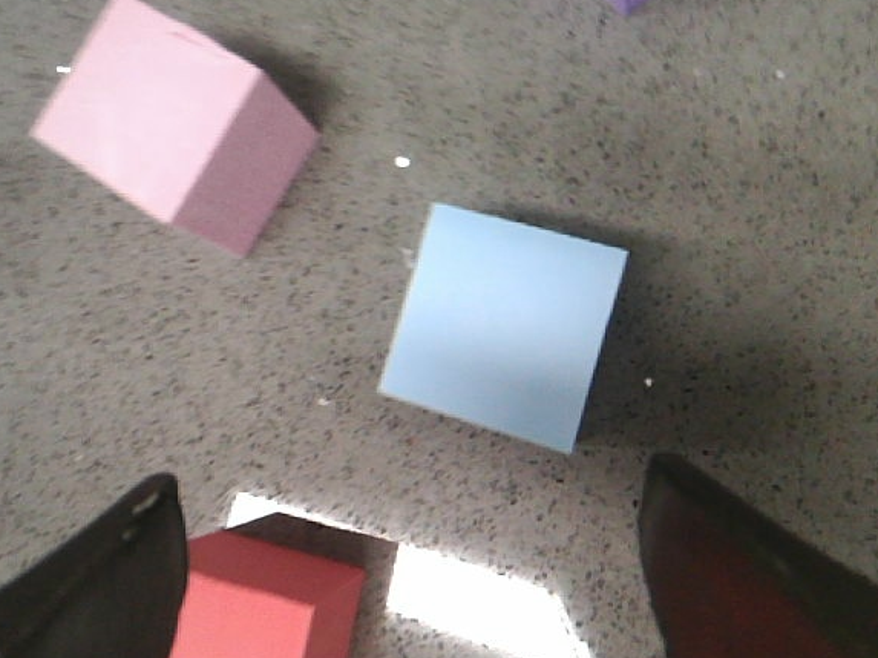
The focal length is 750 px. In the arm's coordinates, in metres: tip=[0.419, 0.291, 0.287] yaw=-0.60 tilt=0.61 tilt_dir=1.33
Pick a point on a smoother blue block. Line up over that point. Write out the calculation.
Smoother blue block: pixel (507, 305)
Going straight down, the gripper lands at: (531, 491)
Offset right in the picture ≈ 0.003 m
Offset up in the picture ≈ 0.054 m
Picture right, in the arm's axes = (cos(yaw), sin(yaw)) = (cos(-0.60), sin(-0.60)) = (0.825, -0.565)
Picture up, in the arm's axes = (-sin(yaw), cos(yaw)) = (0.565, 0.825)
Move = offset right × picture right + offset up × picture up = 0.003 × (0.825, -0.565) + 0.054 × (0.565, 0.825) = (0.033, 0.043) m
Goal = tip + move = (0.419, 0.291) + (0.033, 0.043) = (0.452, 0.334) m
Length of the move = √(0.033² + 0.043²) = 0.054 m
Lined up already (within 0.02 m)? 0.054 ≥ 0.02, so no
